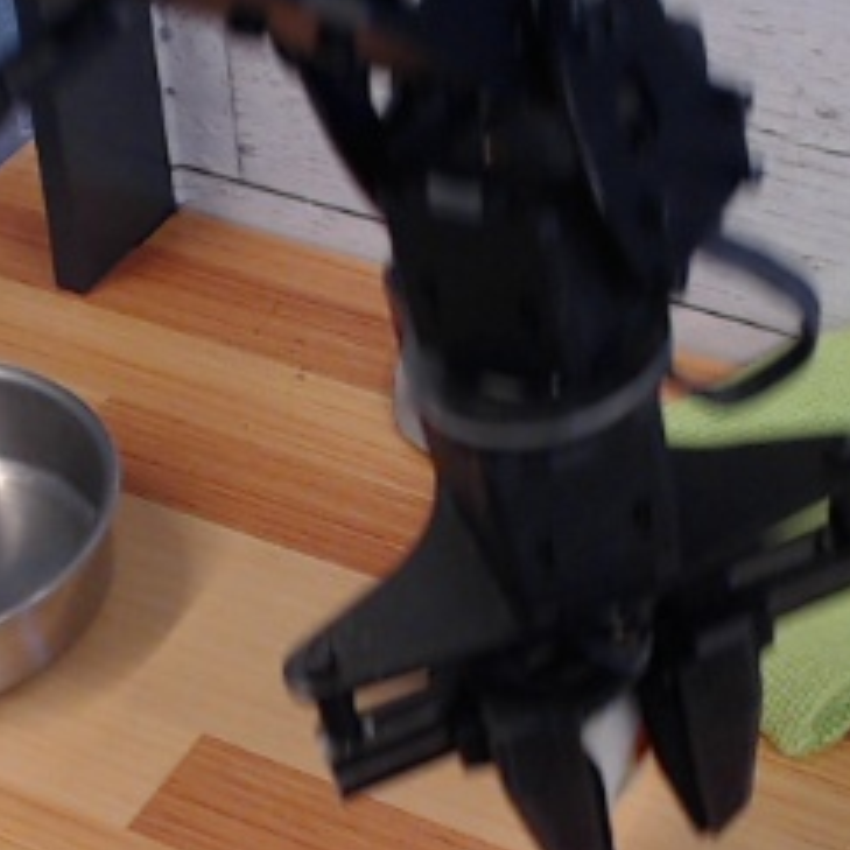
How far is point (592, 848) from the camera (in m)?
0.373
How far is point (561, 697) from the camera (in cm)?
34.7
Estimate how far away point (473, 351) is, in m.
0.302
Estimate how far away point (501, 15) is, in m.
0.242
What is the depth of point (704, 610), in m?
0.349
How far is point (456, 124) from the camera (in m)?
0.291
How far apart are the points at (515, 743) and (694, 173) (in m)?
0.100
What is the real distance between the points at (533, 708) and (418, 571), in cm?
2.9
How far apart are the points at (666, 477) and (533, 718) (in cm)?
4.7
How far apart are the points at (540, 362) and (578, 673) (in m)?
0.073
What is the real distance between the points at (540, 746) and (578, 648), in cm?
1.8
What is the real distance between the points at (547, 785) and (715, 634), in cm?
3.8
